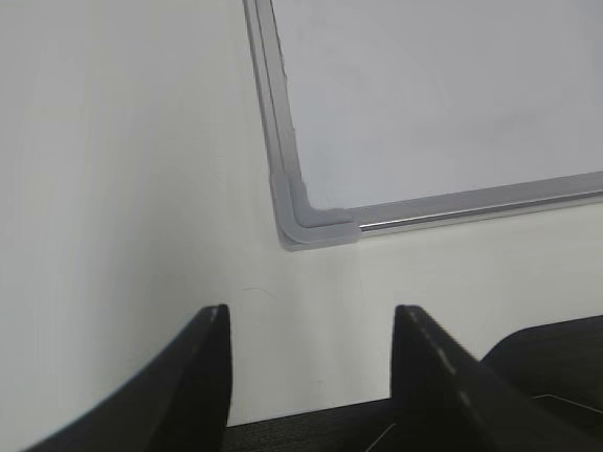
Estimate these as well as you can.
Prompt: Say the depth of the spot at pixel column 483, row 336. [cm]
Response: 30 centimetres.

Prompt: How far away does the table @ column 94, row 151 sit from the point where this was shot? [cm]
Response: 33 centimetres.

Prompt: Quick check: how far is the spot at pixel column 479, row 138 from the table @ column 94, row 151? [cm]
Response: 25 centimetres.

